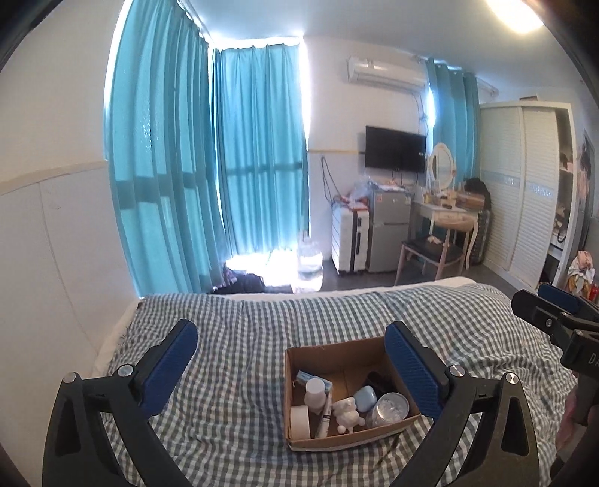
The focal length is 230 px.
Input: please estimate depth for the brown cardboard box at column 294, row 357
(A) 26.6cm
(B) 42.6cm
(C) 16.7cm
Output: B
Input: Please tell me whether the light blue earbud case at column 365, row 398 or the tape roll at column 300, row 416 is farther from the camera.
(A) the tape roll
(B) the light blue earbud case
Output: B
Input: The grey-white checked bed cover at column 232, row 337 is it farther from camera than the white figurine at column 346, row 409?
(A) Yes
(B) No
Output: A
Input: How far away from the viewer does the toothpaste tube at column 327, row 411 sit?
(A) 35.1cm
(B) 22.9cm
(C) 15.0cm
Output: A
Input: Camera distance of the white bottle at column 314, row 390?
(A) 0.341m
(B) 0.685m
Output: A
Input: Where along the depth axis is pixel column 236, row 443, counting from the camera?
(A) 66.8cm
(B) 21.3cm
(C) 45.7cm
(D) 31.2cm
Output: D
